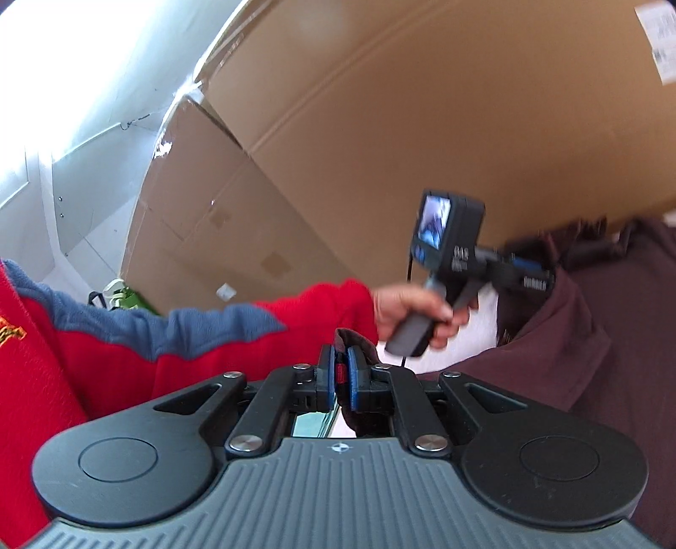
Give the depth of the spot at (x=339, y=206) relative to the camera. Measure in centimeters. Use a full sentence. The depth of the spot at (x=339, y=206) is 43.7 cm.
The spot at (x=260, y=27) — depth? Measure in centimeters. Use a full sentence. From the lens, the spot at (x=260, y=27) is about 28.9 cm away.
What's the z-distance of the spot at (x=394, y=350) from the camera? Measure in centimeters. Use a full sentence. The spot at (x=394, y=350) has a depth from the camera of 27.6 cm.
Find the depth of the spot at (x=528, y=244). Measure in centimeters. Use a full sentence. The estimated depth of the spot at (x=528, y=244) from the camera is 32.3 cm.
